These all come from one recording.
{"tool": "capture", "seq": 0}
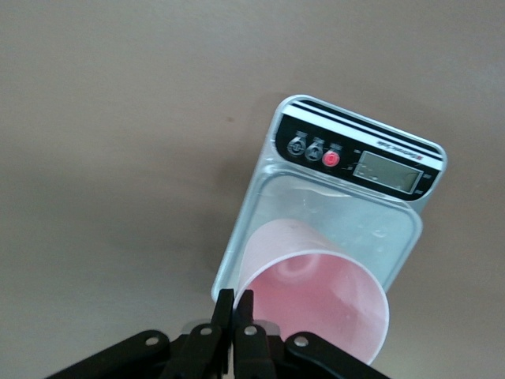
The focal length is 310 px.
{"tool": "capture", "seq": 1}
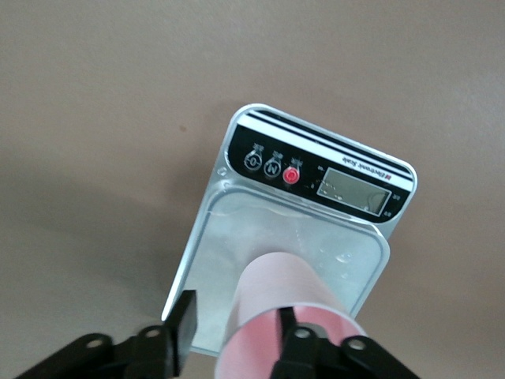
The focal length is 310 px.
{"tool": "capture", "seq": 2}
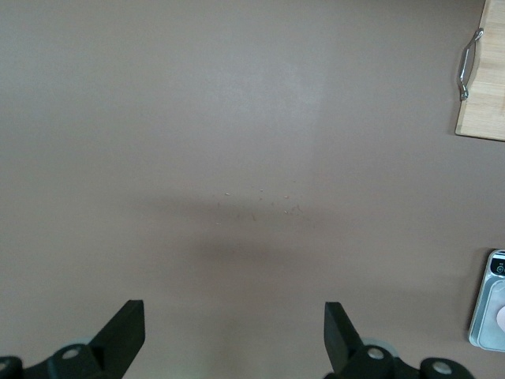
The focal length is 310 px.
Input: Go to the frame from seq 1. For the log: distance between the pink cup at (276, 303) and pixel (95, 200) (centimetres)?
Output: 17.1 centimeters
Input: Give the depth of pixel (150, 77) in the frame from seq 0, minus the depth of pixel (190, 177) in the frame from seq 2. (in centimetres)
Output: -34.3 centimeters
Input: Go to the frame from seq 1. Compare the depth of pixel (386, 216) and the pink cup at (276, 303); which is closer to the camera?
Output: the pink cup at (276, 303)
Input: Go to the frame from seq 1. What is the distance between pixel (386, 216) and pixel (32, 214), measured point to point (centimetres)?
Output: 27.7 centimeters
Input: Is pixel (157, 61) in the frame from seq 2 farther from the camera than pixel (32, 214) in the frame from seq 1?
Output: yes
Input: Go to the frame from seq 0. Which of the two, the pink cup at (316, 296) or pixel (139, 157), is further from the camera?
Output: pixel (139, 157)
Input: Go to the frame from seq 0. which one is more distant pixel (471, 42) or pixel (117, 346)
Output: pixel (471, 42)
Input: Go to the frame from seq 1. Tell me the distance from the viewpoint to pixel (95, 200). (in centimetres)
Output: 23.7 centimeters
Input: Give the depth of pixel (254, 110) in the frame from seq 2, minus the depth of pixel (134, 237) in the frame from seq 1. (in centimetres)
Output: 30.2 centimeters
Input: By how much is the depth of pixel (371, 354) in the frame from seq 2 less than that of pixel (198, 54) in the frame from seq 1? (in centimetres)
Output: 10.5 centimeters
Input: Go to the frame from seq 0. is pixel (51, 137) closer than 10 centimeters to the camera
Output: no
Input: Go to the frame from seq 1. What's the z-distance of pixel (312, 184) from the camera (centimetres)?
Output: 22.4 centimeters
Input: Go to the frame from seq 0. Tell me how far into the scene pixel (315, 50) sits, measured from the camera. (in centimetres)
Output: 23.0 centimeters
